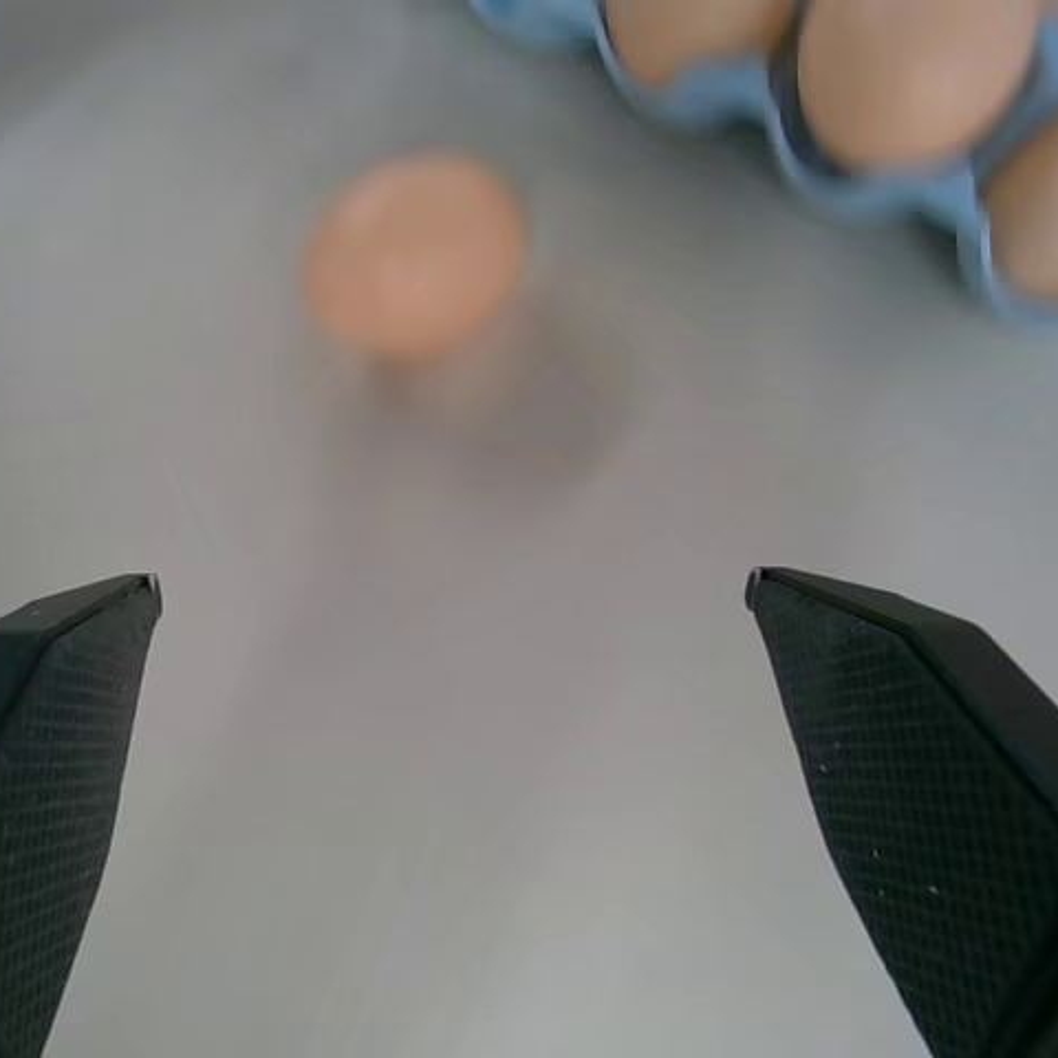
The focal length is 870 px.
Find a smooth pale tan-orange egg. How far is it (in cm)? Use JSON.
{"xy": [415, 258], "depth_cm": 19.2}
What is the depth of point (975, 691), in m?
0.067
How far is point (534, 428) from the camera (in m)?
0.196
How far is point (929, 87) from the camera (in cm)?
17.7
